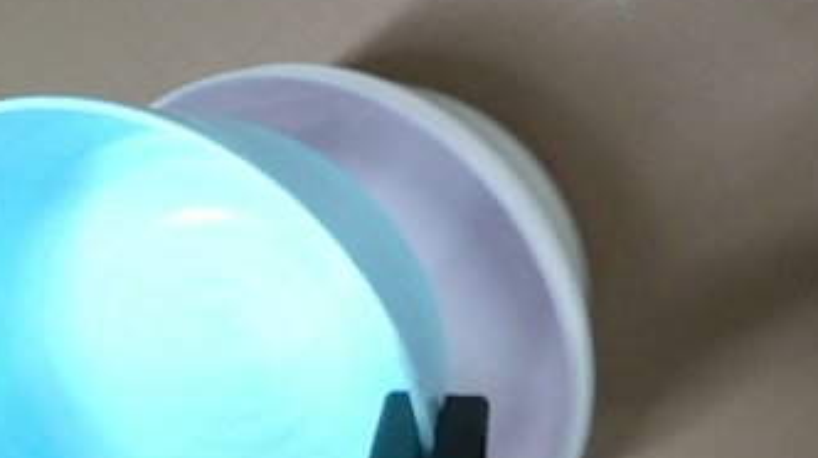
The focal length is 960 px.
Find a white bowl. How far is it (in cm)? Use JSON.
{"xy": [533, 188], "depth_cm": 21.4}
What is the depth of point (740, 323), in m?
0.211
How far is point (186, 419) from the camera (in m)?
0.194
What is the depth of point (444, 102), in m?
0.222
